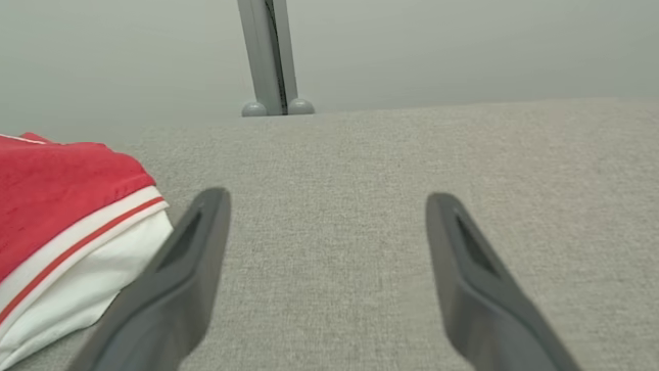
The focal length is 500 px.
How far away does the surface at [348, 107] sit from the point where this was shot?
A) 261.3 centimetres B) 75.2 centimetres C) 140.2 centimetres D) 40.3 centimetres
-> B
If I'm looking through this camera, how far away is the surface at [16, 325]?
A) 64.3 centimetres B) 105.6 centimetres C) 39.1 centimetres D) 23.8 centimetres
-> D
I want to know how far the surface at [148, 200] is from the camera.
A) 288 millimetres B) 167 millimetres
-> A
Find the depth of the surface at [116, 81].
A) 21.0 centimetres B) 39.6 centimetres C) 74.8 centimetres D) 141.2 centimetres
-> C
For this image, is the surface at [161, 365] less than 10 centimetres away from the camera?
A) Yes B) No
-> A
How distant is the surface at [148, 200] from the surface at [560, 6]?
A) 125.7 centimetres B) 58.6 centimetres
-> B
